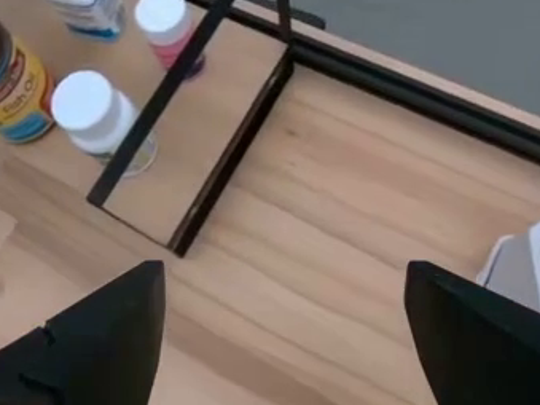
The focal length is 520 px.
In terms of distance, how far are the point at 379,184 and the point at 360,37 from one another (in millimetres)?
1097

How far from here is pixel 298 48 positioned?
46.8 centimetres

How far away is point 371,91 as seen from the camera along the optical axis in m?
0.468

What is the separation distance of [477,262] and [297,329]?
154 mm

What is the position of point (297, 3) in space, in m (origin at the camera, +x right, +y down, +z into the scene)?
(0.076, -0.572, 1.485)

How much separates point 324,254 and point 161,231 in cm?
13.5

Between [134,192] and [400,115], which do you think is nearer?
[134,192]

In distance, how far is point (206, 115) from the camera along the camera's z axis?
1.413 feet

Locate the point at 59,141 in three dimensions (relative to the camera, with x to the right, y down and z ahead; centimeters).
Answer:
(-18.2, -5.3, 43.7)

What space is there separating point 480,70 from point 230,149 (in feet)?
3.793

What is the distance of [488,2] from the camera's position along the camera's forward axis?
1.435 m

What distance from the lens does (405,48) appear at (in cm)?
142.1

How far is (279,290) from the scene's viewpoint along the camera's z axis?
0.432m

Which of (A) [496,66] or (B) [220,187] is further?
(A) [496,66]

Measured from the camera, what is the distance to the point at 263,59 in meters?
0.439

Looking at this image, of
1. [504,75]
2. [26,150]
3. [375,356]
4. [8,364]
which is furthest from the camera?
[504,75]

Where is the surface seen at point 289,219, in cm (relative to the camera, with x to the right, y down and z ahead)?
(1.6, 1.4, 44.8)

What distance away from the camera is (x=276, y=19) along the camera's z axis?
0.481 meters

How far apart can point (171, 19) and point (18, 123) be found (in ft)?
0.497

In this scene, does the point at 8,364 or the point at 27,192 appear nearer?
the point at 8,364

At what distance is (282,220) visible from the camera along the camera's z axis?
17.62 inches

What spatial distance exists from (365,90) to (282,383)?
26.1 cm

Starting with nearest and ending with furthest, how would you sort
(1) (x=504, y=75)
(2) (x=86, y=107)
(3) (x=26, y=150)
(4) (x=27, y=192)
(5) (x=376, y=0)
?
(2) (x=86, y=107) < (3) (x=26, y=150) < (4) (x=27, y=192) < (1) (x=504, y=75) < (5) (x=376, y=0)
